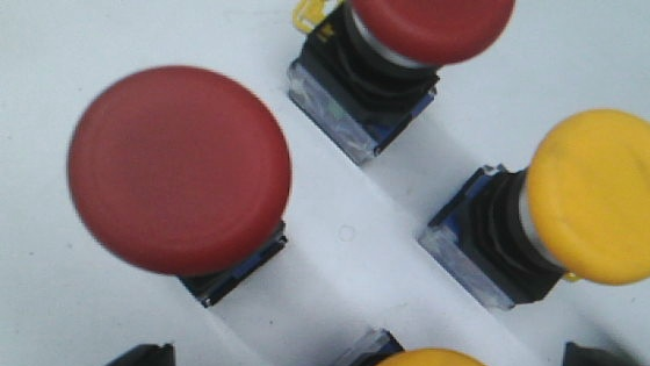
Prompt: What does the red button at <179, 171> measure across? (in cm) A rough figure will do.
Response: Close to 4 centimetres.

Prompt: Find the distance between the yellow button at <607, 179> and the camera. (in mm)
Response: 121 millimetres or so.

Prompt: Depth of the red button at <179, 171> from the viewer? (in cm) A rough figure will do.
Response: Looks like 10 centimetres.

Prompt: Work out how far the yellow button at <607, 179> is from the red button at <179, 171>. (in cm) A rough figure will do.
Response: It's about 9 centimetres.

